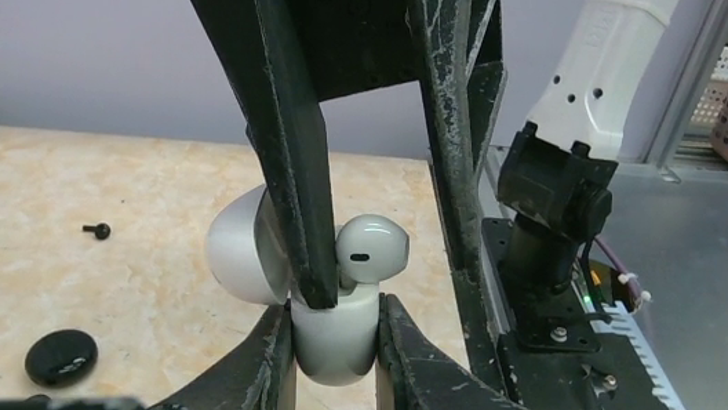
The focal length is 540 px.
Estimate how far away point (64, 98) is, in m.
0.778
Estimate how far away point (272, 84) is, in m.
0.106
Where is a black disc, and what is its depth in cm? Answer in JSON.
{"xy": [62, 355], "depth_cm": 39.1}
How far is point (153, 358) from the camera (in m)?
0.418
